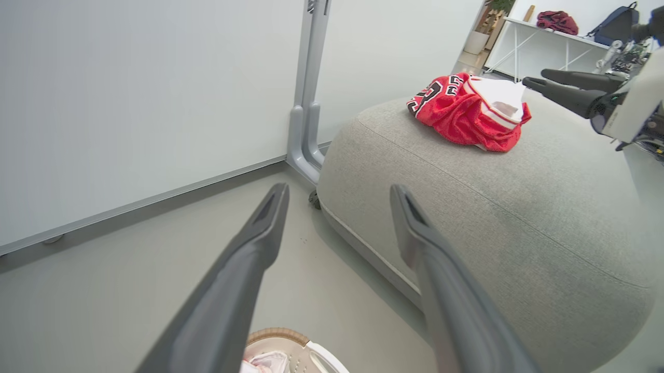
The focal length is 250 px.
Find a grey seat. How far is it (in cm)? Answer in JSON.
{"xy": [531, 207], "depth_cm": 35.0}
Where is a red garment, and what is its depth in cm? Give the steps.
Position in the image: (448, 106)
Endpoints: (451, 141), (478, 93)
Size in pixels = √((478 - 451)² + (141 - 93)²) = 55 px
Actual size ≈ 8.3 cm
Distance = focal length × actual size / size in pixels = 250 × 8.3 / 55 = 37.7 cm
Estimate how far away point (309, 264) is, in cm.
58.7
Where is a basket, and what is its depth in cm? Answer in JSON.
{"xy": [312, 359], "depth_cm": 32.6}
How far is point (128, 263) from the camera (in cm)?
49.3
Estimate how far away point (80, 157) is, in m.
0.421
